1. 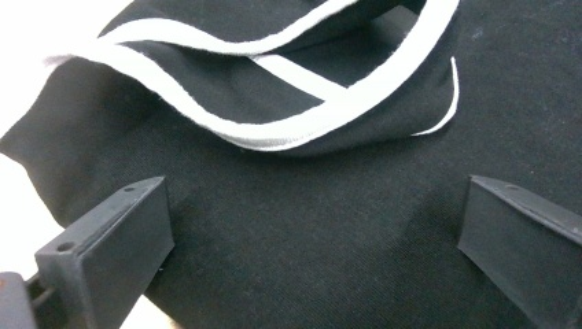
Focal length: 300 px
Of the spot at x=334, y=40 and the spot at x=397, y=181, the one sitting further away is the spot at x=334, y=40.
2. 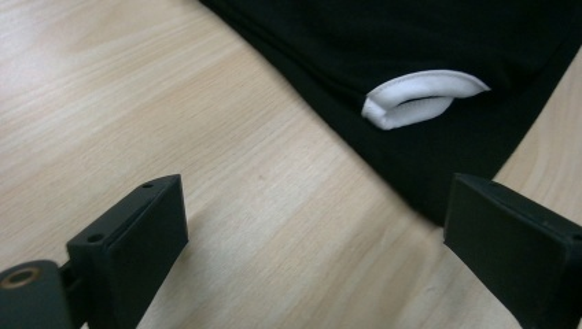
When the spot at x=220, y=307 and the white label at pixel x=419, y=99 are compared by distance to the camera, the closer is the spot at x=220, y=307.
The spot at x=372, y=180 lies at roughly 4.8 in from the camera.
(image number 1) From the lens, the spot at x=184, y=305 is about 3.2 in away.
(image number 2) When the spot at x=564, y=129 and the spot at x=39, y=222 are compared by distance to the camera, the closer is the spot at x=39, y=222.
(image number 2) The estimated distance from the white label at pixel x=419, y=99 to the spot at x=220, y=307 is 4.4 in.
